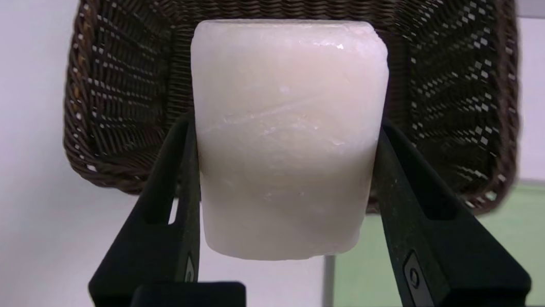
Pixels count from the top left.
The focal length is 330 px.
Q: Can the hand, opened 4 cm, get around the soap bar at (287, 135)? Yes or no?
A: No
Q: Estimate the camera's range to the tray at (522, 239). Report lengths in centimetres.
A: 28.7 cm
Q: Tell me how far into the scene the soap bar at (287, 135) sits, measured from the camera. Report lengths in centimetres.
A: 11.2 cm
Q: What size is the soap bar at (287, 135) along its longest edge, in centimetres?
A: 8.9 cm
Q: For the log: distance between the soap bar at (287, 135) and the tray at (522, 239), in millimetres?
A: 297 mm
